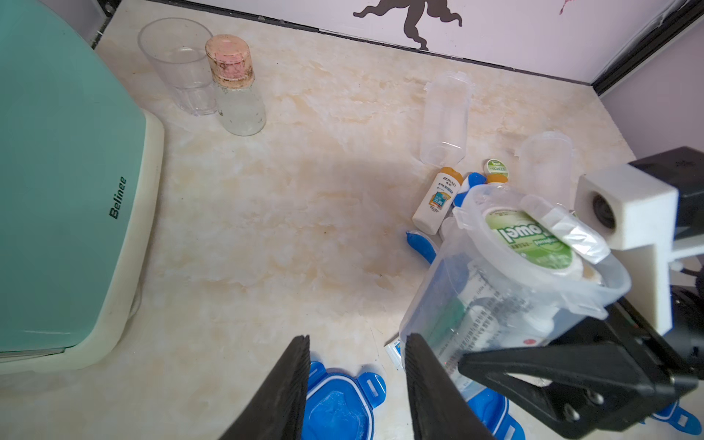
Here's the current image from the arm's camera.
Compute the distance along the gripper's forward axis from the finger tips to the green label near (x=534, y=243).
3.4 cm
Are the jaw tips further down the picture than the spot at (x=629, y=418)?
No
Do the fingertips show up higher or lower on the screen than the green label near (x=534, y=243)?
Lower
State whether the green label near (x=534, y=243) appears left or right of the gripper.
Right
